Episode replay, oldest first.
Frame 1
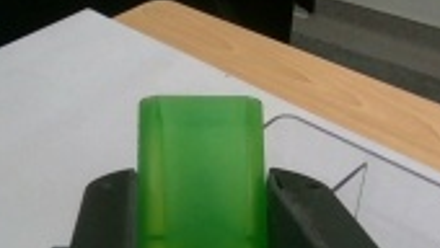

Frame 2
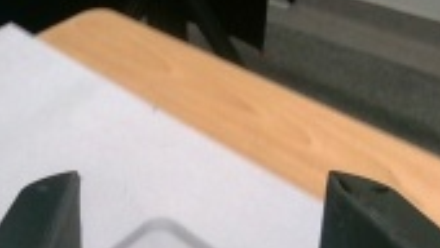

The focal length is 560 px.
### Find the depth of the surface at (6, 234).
3.0in

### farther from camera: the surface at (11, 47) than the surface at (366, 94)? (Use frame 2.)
nope

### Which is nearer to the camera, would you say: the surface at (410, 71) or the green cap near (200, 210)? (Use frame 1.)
the green cap near (200, 210)

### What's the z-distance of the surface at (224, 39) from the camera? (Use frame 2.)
56.3in

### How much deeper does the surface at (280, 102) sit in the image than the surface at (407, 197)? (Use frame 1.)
8.3in

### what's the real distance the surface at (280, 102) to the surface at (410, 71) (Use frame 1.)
53.4in

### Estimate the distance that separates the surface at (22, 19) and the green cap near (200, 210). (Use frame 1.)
43.1in

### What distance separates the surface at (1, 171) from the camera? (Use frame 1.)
15.1in

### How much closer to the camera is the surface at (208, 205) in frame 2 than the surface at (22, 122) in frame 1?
4.1in

